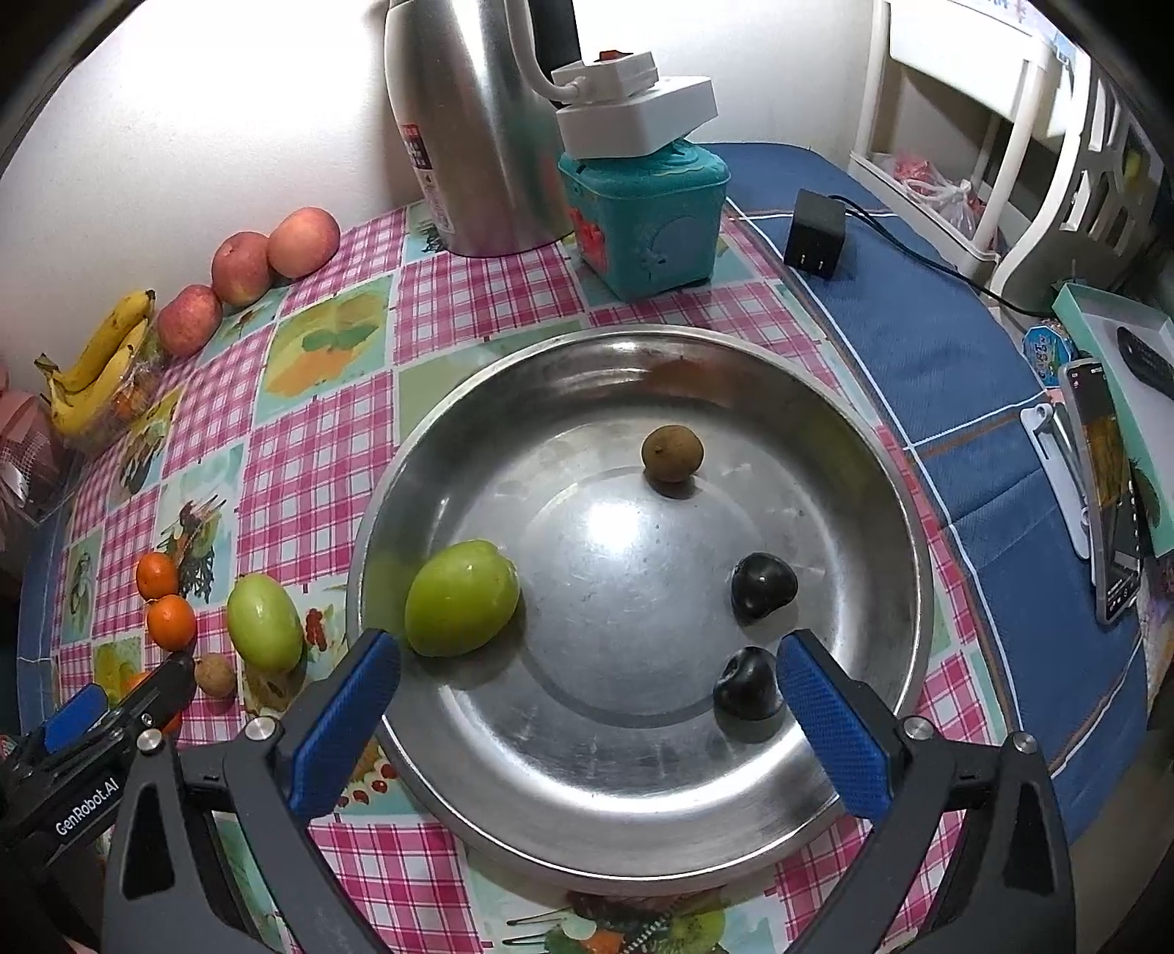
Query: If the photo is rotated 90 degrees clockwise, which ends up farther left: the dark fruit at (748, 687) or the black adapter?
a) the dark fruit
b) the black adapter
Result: a)
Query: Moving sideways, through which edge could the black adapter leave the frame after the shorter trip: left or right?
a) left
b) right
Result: b)
